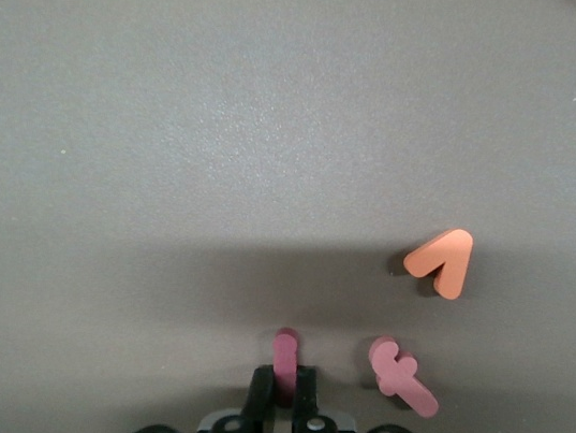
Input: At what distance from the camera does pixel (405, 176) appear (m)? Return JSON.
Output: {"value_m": 0.153}
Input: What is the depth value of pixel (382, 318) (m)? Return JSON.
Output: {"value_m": 0.155}
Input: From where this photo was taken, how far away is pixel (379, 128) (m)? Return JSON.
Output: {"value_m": 0.153}
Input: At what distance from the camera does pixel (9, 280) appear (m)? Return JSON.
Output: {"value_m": 0.162}
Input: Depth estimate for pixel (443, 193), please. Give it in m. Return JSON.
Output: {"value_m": 0.152}
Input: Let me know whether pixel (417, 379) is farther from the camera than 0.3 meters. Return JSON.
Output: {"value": false}
